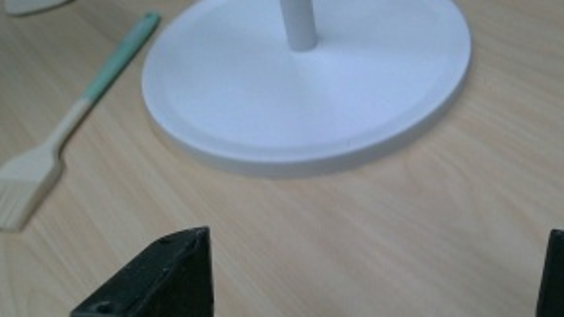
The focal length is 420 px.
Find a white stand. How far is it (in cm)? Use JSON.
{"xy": [290, 92], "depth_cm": 24.6}
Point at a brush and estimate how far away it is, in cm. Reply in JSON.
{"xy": [8, 199], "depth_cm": 22.3}
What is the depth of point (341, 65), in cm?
25.7
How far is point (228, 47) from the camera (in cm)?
27.9
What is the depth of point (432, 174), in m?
0.215
